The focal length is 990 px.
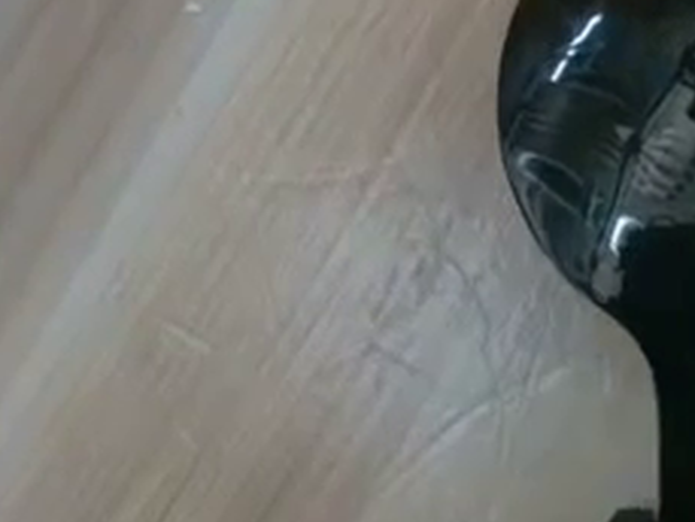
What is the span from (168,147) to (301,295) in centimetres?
2.4

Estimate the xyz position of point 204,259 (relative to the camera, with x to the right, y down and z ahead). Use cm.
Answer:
(-1.6, 0.0, 12.2)

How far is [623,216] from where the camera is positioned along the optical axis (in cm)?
9.5

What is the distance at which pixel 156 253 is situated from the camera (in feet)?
0.406

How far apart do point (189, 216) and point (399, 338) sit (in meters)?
0.028

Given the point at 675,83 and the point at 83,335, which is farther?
the point at 83,335

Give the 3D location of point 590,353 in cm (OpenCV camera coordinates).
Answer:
(2.7, 1.0, 10.7)

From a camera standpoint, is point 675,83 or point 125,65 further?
point 125,65

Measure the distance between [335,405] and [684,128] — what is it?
0.050 metres

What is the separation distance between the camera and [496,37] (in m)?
0.115

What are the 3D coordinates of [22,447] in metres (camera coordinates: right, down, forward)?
(-0.037, 0.022, 0.126)

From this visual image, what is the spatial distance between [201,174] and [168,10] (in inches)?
0.77

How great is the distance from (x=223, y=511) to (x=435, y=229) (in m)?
0.041

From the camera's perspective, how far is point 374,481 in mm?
113

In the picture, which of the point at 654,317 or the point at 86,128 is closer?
the point at 654,317

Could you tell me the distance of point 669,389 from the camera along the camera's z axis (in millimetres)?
94

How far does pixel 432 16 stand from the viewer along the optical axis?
0.117m

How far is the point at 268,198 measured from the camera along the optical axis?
0.395 ft

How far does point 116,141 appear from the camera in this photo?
0.127 m

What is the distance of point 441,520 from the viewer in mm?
110
